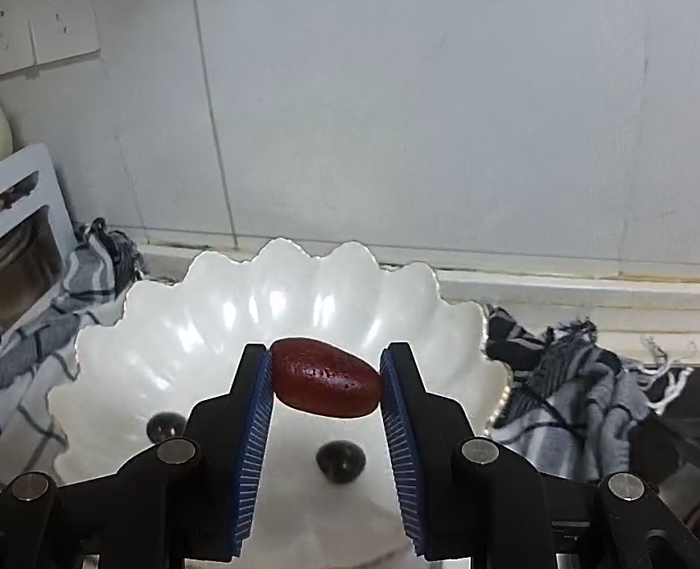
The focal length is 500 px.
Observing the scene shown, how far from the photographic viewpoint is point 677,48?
26.2cm

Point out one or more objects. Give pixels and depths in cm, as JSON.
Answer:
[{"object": "dark red date", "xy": [327, 380], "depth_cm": 12.3}]

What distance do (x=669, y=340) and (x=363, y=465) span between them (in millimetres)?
287

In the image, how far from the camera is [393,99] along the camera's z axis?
340 mm

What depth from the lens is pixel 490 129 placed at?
0.34 metres

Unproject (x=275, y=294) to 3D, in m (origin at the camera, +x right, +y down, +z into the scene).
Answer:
(-0.060, 0.009, 0.402)

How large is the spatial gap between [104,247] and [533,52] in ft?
1.34

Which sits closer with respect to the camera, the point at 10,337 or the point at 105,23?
the point at 105,23

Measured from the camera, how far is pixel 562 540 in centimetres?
6.9

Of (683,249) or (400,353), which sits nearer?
(400,353)

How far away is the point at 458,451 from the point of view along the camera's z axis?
8.2 centimetres

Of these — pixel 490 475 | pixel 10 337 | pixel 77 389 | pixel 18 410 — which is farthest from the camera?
pixel 10 337

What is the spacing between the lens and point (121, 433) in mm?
300

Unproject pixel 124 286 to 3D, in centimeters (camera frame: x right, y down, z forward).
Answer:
(-22.2, 0.6, 45.5)

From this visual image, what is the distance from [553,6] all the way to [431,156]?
144 millimetres

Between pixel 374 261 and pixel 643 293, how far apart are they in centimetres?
23.0

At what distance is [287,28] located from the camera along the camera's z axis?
324 mm

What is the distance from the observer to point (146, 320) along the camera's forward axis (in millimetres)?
359
